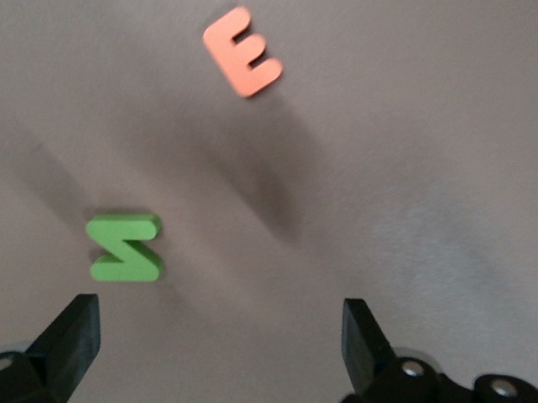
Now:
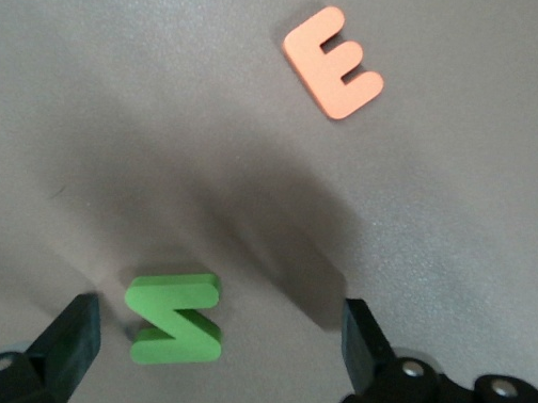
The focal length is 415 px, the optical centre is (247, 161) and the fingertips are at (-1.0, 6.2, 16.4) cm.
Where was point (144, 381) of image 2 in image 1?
[103, 295]
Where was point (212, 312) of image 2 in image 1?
[152, 242]
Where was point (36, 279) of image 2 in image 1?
[23, 213]
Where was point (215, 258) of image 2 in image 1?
[156, 202]
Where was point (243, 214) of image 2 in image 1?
[177, 170]
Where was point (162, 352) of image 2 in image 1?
[114, 272]
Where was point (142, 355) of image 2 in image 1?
[99, 274]
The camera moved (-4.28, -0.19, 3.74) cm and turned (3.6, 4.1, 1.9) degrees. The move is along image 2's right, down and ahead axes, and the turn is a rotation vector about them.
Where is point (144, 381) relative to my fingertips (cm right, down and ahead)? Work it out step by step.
Match in image 1: (103, 295)
Lens distortion: small
With the camera's turn undone = (103, 295) rotated by (-3.6, -4.1, -1.9) degrees = (70, 334)
Parallax in x = 70 - 144 = -74 px
Pixels from centre = 70 - 247 = -177 px
Depth = (focal length · move right - pixels from centre · move ahead) / parallax = (415 · (-4.28) - (-177) · 3.74) / (-74) = (-1776.2 - (-661.98)) / (-74) = -1114.22 / (-74) = 15.1 cm
Right of the camera = (x - centre x) · depth / focal length = (144 - 247) · 15.1 / 415 = -3.7 cm
Down from the camera = (y - centre y) · depth / focal length = (381 - 161) · 15.1 / 415 = 8.0 cm
From the fingertips = (right, down, depth) - fingertips = (-3.7, 8.0, 15.1) - (-1.0, 6.2, 16.4) = (-2.7, 1.8, -1.3) cm
Between the fingers? maybe
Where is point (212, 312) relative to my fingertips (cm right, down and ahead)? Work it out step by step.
Match in image 1: (152, 242)
Lens distortion: small
With the camera's turn undone = (152, 242) rotated by (-3.6, -4.1, -1.9) degrees = (122, 275)
Parallax in x = 122 - 212 = -90 px
Pixels from centre = 122 - 247 = -125 px
Depth = (focal length · move right - pixels from centre · move ahead) / parallax = (415 · (-4.28) - (-125) · 3.74) / (-90) = (-1776.2 - (-467.5)) / (-90) = -1308.7 / (-90) = 14.5 cm
Right of the camera = (x - centre x) · depth / focal length = (212 - 247) · 14.5 / 415 = -1.2 cm
Down from the camera = (y - centre y) · depth / focal length = (312 - 161) · 14.5 / 415 = 5.3 cm
From the fingertips = (right, down, depth) - fingertips = (-1.2, 5.3, 14.5) - (-1.0, 6.2, 16.4) = (-0.2, -0.9, -1.9) cm
Between the fingers? maybe
